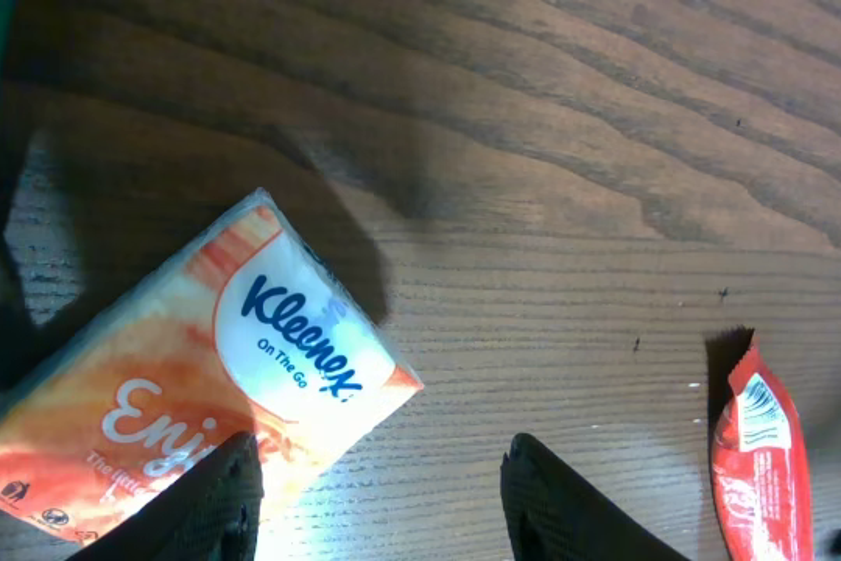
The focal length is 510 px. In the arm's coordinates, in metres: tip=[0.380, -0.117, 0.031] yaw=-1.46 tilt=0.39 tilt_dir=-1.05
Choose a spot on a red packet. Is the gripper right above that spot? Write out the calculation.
Red packet: at (759, 451)
Where the gripper would land: (357, 434)
Gap right in the image ≈ 0.160 m
Gap up in the image ≈ -0.054 m
Image right, in the arm's axes = (cos(yaw), sin(yaw)) = (cos(-1.46), sin(-1.46)) = (0.111, -0.994)
Image up, in the arm's axes = (-sin(yaw), cos(yaw)) = (0.994, 0.111)
Move = gap right × image right + gap up × image up = 0.160 × (0.111, -0.994) + (-0.054) × (0.994, 0.111) = (-0.036, -0.165) m
Goal = tip + move = (0.380, -0.117) + (-0.036, -0.165) = (0.344, -0.282) m
Length of the move = √((-0.036)² + (-0.165)²) = 0.169 m
Lined up (within 0.02 m)? 0.169 ≥ 0.02, so no
